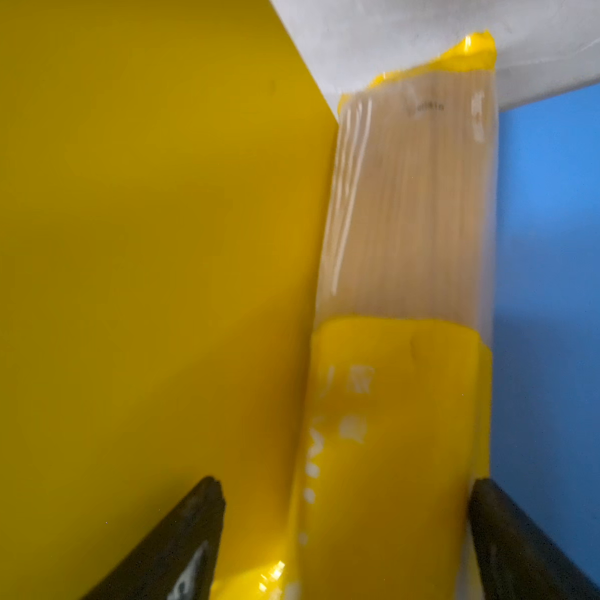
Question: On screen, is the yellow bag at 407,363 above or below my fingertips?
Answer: above

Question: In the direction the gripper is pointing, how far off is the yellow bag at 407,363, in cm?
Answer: 2.5 cm

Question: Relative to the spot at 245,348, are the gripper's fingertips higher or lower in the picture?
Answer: lower

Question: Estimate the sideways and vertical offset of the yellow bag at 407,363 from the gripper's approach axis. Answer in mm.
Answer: right 20 mm and up 23 mm

